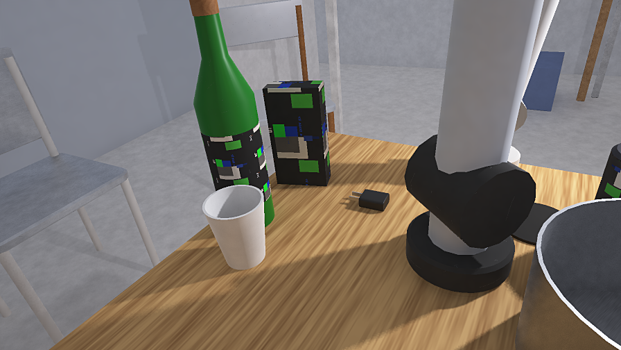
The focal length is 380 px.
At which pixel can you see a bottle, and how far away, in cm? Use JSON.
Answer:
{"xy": [227, 111], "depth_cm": 44.9}

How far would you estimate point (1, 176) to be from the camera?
80.16 inches

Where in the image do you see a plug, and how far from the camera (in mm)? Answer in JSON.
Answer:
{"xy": [371, 199], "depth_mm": 553}

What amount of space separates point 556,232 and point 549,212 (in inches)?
7.52

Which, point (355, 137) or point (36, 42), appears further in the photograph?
point (36, 42)

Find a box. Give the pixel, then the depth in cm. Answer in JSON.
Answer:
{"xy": [298, 131], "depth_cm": 58.6}

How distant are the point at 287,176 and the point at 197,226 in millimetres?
1225

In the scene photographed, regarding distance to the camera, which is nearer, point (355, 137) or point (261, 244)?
point (261, 244)

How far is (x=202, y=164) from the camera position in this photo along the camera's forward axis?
2263 millimetres

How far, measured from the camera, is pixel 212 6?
0.42 metres

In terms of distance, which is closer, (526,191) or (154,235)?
(526,191)

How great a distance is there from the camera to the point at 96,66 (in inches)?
93.76

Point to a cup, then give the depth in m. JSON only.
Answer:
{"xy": [240, 230], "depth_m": 0.436}

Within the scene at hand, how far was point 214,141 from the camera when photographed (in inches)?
18.48

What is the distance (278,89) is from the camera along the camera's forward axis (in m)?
0.56

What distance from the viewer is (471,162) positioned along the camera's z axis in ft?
1.18

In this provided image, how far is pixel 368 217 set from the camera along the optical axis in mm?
546

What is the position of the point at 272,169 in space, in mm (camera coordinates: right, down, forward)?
(-211, -29, 2132)

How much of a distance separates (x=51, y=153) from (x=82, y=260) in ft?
1.57

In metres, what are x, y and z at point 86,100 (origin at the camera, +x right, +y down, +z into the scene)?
(-1.386, -0.462, 2.365)

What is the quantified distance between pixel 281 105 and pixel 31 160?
219.8cm
